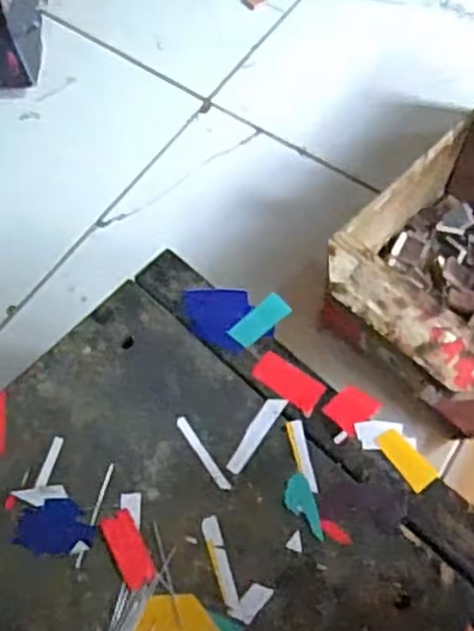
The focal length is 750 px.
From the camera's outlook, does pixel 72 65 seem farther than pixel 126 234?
Yes

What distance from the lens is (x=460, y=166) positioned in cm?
65.0

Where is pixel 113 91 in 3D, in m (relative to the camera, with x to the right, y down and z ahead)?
(-0.132, -0.241, 0.798)

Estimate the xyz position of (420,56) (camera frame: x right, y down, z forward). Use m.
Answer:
(0.202, -0.285, 0.804)

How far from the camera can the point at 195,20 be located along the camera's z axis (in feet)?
2.720

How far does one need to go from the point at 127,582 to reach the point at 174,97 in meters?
0.540

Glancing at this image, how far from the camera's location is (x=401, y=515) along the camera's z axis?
41.3cm

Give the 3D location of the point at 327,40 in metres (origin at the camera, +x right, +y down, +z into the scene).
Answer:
(0.101, -0.307, 0.816)

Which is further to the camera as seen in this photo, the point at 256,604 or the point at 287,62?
the point at 287,62

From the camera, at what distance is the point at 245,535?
16.25 inches

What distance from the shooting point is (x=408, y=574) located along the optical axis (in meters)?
0.399

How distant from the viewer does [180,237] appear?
721mm

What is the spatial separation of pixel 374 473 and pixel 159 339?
0.490ft

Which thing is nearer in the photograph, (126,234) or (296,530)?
(296,530)

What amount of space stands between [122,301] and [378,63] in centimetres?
48.2

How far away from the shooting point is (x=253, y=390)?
44.6cm

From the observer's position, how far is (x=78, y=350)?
1.503 ft

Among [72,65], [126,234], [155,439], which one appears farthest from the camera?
[72,65]

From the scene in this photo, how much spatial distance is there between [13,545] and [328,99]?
1.843ft

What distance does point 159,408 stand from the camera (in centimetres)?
44.3

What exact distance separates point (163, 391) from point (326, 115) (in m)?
0.443

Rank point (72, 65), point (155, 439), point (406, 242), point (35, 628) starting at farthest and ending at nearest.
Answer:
point (72, 65) → point (406, 242) → point (155, 439) → point (35, 628)

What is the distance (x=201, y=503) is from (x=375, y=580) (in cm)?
10.2
